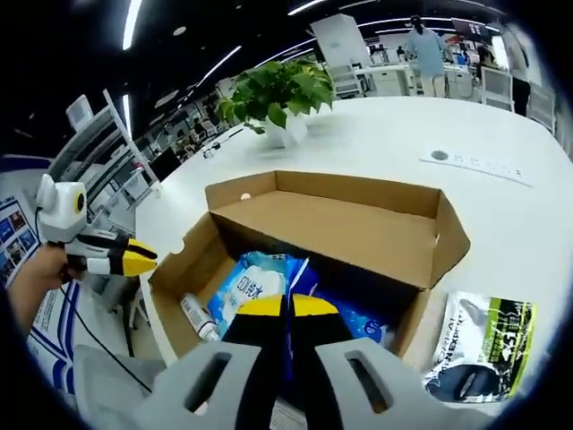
Say the depth of pixel (x=334, y=108).
1) 42.1cm
2) 77.8cm
Answer: 2
Depth of pixel (x=205, y=208) from the viewer?
1) 51.2cm
2) 95.4cm
Answer: 1
I need to know which is nearer the camera, pixel (x=261, y=309) or pixel (x=209, y=175).
1) pixel (x=209, y=175)
2) pixel (x=261, y=309)
Answer: 2
What's the length of the vector from pixel (x=205, y=208) to pixel (x=261, y=309)?
1) 78.4cm
2) 48.7cm
Answer: 2
